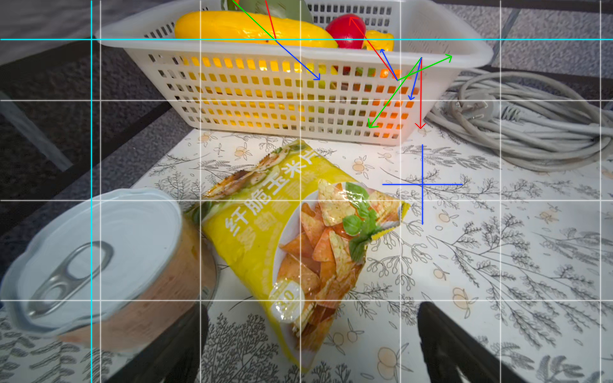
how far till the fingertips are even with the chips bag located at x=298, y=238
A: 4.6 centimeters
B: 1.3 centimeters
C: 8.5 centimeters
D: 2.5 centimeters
A
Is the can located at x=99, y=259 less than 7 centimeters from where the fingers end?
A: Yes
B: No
B
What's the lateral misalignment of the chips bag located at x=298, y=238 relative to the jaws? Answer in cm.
left by 0.7 centimeters
